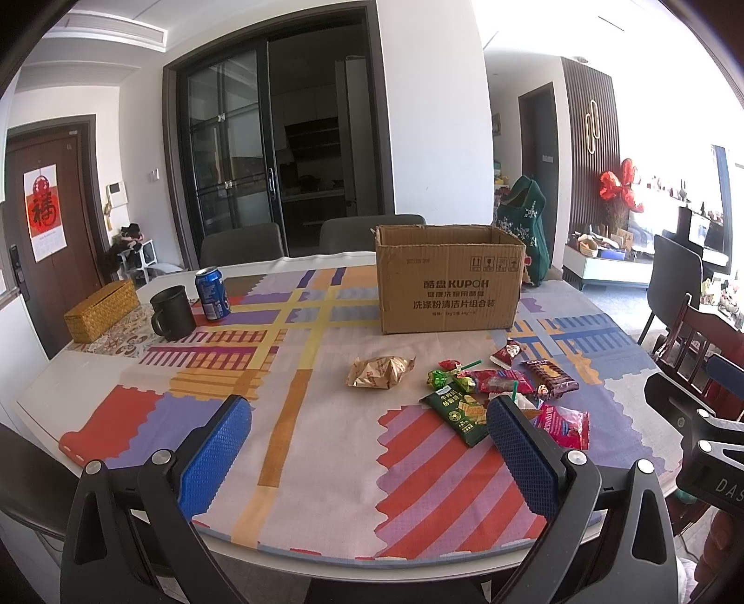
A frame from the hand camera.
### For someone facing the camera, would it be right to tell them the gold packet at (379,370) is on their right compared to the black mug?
no

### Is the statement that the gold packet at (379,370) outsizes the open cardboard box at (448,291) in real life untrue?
yes

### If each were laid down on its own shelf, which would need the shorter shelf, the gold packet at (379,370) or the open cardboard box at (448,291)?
the gold packet

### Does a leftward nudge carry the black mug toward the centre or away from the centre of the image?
away from the centre

